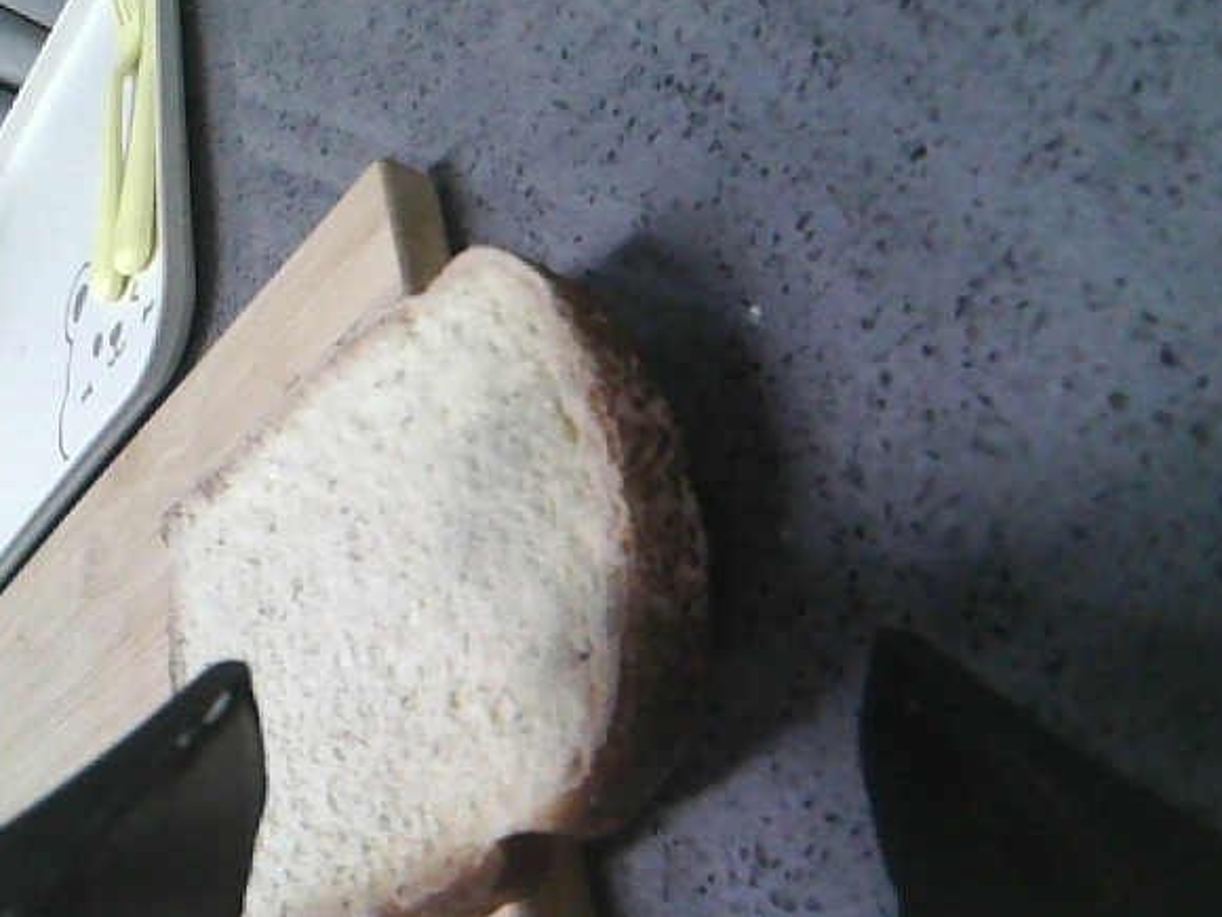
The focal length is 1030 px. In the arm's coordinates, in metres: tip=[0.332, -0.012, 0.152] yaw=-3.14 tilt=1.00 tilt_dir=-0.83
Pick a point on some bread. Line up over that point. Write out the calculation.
Bread: at (445, 557)
Going straight down, the gripper lands at: (835, 732)
Offset right in the image ~ -0.048 m
Offset up in the image ~ 0.028 m
Image right, in the arm's axes = (cos(yaw), sin(yaw)) = (cos(-3.14), sin(-3.14)) = (-1.000, -0.002)
Image up, in the arm's axes = (-sin(yaw), cos(yaw)) = (0.002, -1.000)
Move = offset right * image right + offset up * image up = -0.048 * (-1.000, -0.002) + 0.028 * (0.002, -1.000) = (0.048, -0.028) m
Goal = tip + move = (0.332, -0.012) + (0.048, -0.028) = (0.380, -0.040) m
Length of the move = sqrt(0.048**2 + (-0.028)**2) = 0.056 m
Lined up to begin with (within 0.02 m)? 0.056 >= 0.02, so no
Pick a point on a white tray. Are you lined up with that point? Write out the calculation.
White tray: at (47, 374)
Going straight down, the gripper lands at: (835, 732)
Offset right in the image ~ -0.371 m
Offset up in the image ~ 0.166 m
Image right, in the arm's axes = (cos(yaw), sin(yaw)) = (cos(-3.14), sin(-3.14)) = (-1.000, -0.002)
Image up, in the arm's axes = (-sin(yaw), cos(yaw)) = (0.002, -1.000)
Move = offset right * image right + offset up * image up = -0.371 * (-1.000, -0.002) + 0.166 * (0.002, -1.000) = (0.371, -0.165) m
Goal = tip + move = (0.332, -0.012) + (0.371, -0.165) = (0.703, -0.177) m
Length of the move = sqrt(0.371**2 + (-0.165)**2) = 0.406 m
Lined up (within 0.02 m)? 0.406 >= 0.02, so no
